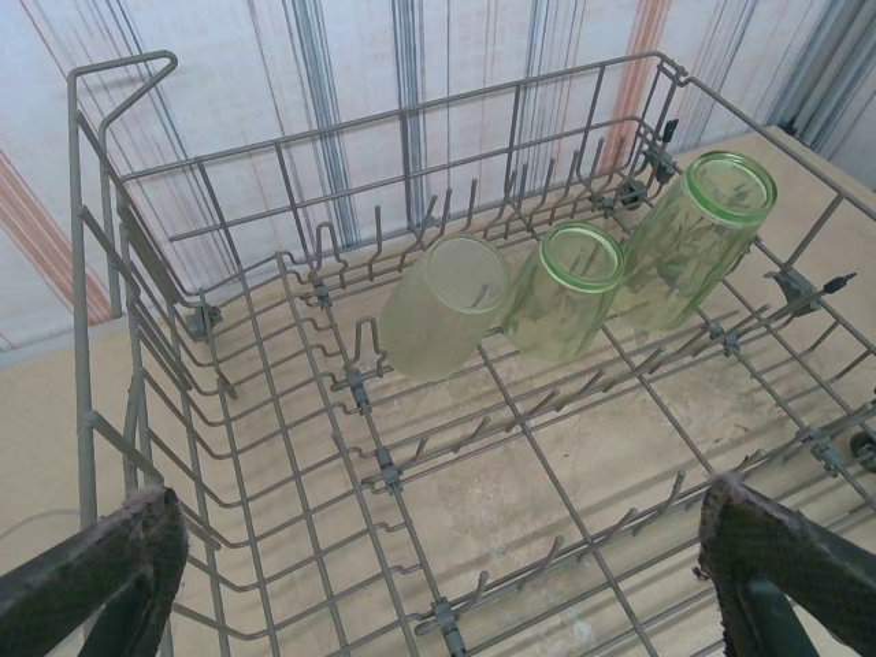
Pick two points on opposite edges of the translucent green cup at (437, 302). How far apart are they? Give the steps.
Physical span ~ 6.8 cm
Endpoints: (402, 279), (484, 334)
Span in the image = sqrt((484 - 402)**2 + (334 - 279)**2) = 99 px
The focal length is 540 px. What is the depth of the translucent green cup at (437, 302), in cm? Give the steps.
Depth = focal length * physical span / span in the image = 540 * 6.8 / 99 = 37.1 cm
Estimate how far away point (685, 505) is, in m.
0.399
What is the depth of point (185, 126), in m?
0.443
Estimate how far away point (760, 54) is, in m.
0.638
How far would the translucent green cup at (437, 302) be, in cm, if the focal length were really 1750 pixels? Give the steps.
Depth = focal length * physical span / span in the image = 1750 * 6.8 / 99 = 120.2 cm
